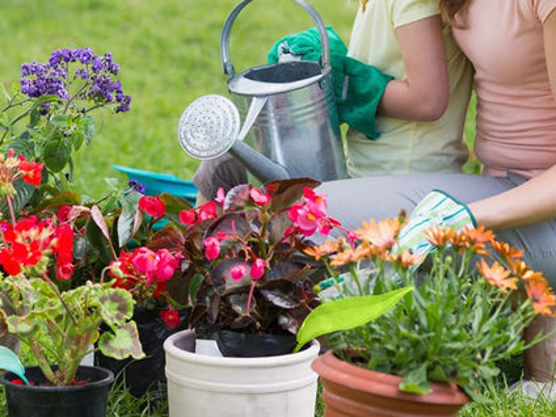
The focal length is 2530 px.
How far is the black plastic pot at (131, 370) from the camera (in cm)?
362.7
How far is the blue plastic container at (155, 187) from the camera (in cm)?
407.6
